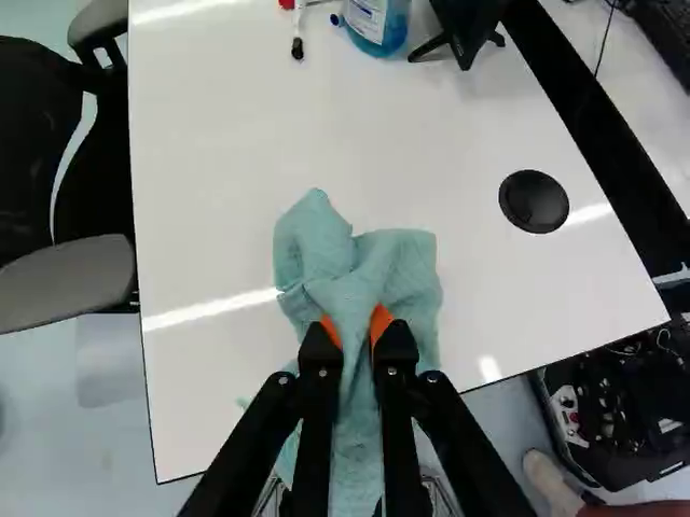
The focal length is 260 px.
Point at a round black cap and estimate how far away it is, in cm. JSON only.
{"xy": [534, 200], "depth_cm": 32.7}
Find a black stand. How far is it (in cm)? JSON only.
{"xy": [464, 32], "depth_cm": 30.8}
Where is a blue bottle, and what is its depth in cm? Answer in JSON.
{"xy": [377, 24], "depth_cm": 34.3}
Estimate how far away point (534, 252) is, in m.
0.312
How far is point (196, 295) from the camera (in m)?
0.303
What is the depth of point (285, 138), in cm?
35.6
